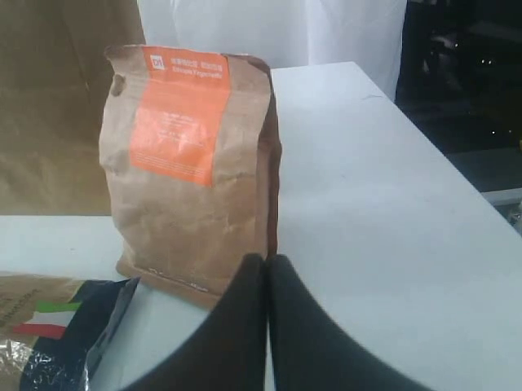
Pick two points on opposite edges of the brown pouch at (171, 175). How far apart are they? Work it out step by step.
Physical size ≈ 13.4 cm
Opposite edges: (106, 172), (278, 181)
Apparent size = √((278 - 106)² + (181 - 172)²) = 172 px
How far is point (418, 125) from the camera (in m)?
1.717
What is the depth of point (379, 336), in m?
0.288
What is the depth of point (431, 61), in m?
2.273
